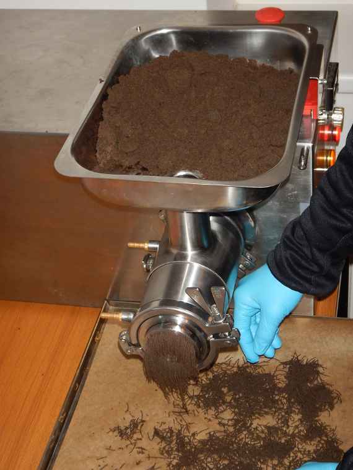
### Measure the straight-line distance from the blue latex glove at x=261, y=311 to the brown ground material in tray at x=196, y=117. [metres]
about 0.295 m

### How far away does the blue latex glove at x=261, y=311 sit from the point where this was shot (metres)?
about 1.209 m

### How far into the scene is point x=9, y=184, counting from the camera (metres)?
about 1.289 m

